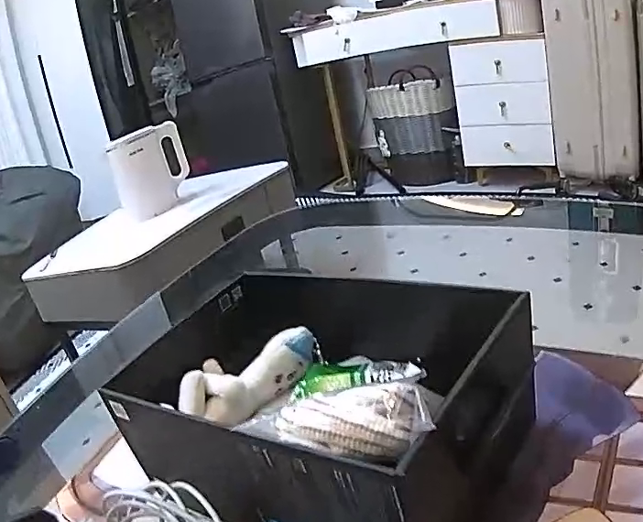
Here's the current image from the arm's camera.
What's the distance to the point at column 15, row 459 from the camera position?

24.1 centimeters.

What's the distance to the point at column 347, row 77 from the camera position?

250.9 centimeters.

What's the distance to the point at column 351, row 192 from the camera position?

241.2 centimeters.

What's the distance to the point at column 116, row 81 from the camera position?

291.5 centimeters.

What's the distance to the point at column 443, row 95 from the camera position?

205.8 centimeters.

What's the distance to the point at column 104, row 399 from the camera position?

26.1 centimeters.

